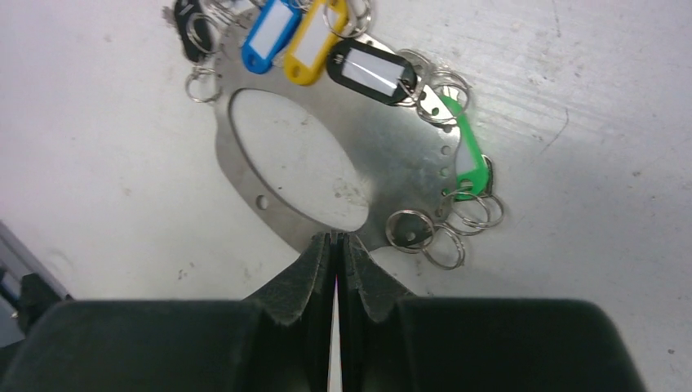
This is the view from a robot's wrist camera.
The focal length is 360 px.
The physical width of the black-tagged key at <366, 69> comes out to 2.2 cm.
